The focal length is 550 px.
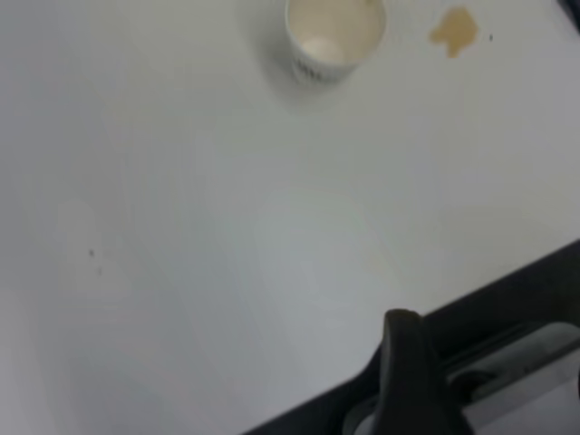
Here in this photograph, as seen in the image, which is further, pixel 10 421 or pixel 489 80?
pixel 489 80

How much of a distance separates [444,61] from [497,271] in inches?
9.05

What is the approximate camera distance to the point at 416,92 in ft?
1.941

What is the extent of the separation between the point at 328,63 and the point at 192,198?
192 mm

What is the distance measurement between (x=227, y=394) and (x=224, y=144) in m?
0.252

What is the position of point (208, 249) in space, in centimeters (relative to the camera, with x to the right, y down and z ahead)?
(-8.9, 2.6, 56.2)

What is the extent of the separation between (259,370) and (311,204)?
0.175 m

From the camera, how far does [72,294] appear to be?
54.9 centimetres

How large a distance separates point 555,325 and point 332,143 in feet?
2.353

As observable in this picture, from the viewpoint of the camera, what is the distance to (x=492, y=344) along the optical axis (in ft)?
3.702

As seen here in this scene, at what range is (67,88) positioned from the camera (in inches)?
22.36

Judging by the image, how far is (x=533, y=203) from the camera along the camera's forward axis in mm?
588

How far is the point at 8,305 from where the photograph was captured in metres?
0.544

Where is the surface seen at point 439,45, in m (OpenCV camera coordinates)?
(0.154, -0.191, 0.598)

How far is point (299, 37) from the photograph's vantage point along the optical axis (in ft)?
1.857

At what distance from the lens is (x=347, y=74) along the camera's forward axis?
534 millimetres

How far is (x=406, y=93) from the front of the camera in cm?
59.1

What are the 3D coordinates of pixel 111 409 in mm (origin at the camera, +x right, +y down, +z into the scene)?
(-178, 179, 542)

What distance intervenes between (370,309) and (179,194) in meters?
0.227
